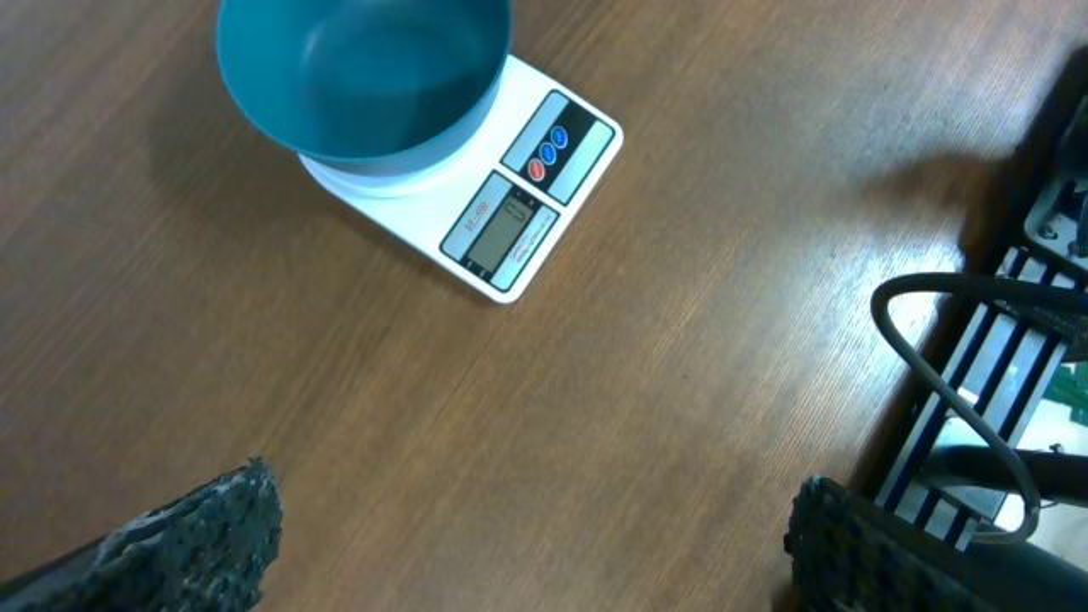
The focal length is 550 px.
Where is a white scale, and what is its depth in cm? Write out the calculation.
Position in the image: (481, 209)
Endpoints: (404, 239), (522, 62)
Apparent size = √((522 − 404)² + (239 − 62)²) = 213 px
Actual size ≈ 15.2 cm
Depth = focal length × actual size / apparent size = 550 × 15.2 / 213 = 39.2 cm
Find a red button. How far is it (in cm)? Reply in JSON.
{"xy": [538, 170], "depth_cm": 38.2}
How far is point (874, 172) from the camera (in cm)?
40.2
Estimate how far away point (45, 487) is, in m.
0.366
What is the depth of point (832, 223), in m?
0.395
